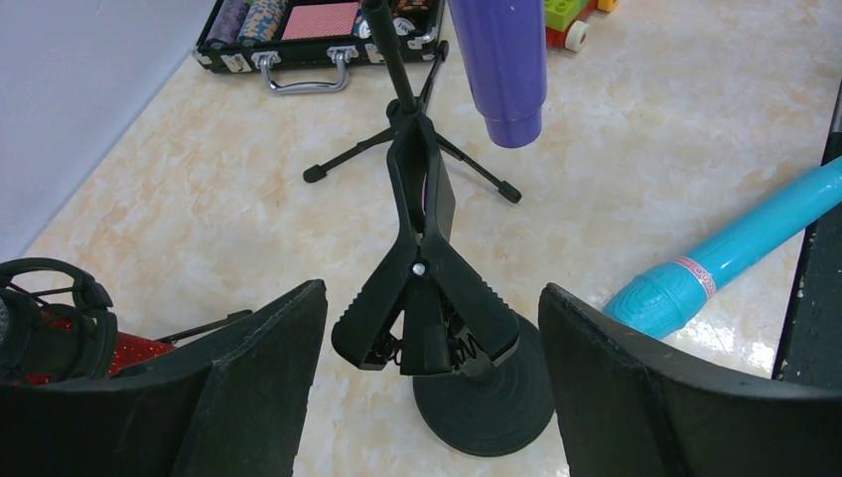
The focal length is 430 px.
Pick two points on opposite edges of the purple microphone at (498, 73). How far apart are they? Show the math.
Physical size ≈ 3.0 cm
Endpoints: (466, 74), (545, 72)
Size in pixels = √((545 - 466)² + (74 - 72)²) = 79 px
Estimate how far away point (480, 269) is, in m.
0.367
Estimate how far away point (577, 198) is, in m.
0.377
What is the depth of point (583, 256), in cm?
35.4
